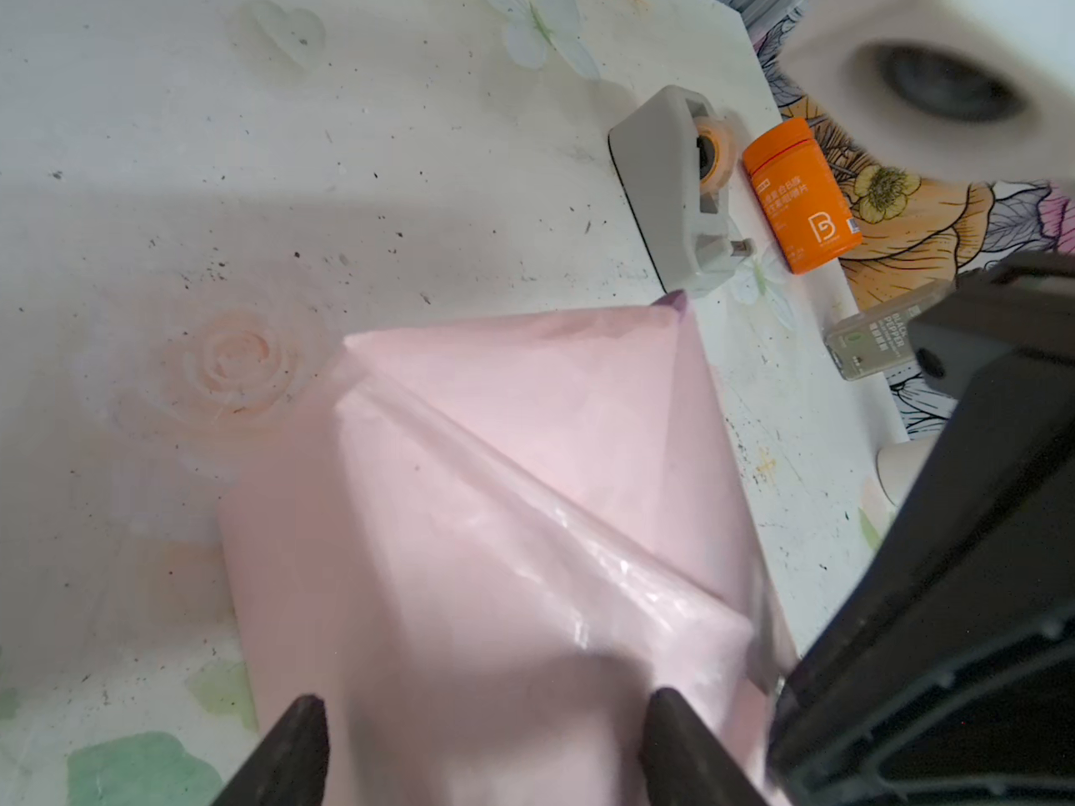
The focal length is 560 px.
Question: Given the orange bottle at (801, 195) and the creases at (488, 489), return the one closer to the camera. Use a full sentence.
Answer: Of the orange bottle at (801, 195) and the creases at (488, 489), the one in front from the camera's view is the creases.

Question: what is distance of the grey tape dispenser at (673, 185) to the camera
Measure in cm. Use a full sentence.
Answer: Looking through the camera, the grey tape dispenser at (673, 185) is about 35.1 centimetres away.

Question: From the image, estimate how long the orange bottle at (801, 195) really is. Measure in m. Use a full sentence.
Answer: From one end to the other, the orange bottle at (801, 195) is roughly 0.111 metres.

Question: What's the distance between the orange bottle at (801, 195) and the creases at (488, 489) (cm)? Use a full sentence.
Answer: Measured point to point, the orange bottle at (801, 195) and the creases at (488, 489) are 47.1 centimetres apart.

